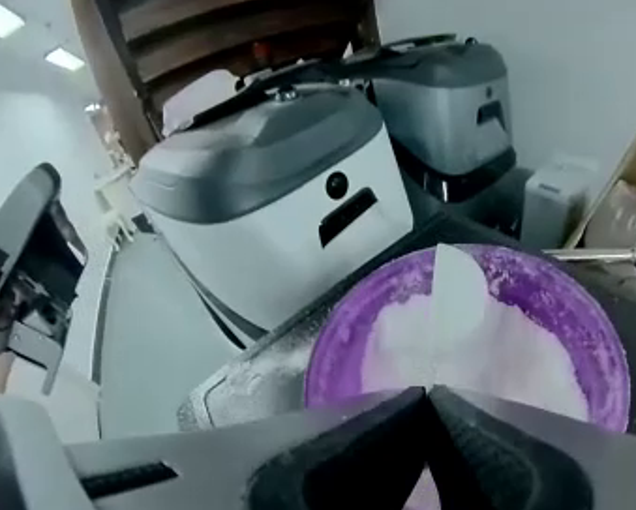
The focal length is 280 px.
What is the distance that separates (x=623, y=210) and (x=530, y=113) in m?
0.73

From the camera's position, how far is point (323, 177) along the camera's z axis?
20.26 inches

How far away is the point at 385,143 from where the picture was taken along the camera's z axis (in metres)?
0.59

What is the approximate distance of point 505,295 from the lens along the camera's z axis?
0.17 metres

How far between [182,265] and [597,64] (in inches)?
56.96

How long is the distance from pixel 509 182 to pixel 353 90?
31.56 inches

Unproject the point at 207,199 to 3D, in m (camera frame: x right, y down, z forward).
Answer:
(-0.174, -0.083, 0.457)

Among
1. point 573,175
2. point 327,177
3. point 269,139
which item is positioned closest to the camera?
point 269,139

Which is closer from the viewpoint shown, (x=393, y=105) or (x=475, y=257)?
(x=475, y=257)

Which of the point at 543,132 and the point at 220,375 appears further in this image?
the point at 543,132

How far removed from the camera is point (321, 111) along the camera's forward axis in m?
0.48

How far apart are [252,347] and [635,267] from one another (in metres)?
0.70

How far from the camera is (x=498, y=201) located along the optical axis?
3.119ft

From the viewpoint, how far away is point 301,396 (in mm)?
321

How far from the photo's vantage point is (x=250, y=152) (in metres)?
0.45

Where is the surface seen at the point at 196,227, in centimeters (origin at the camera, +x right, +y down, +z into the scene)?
(-19.6, -4.2, 47.4)

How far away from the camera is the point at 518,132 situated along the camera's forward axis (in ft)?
3.26

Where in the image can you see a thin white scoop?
[453, 287]
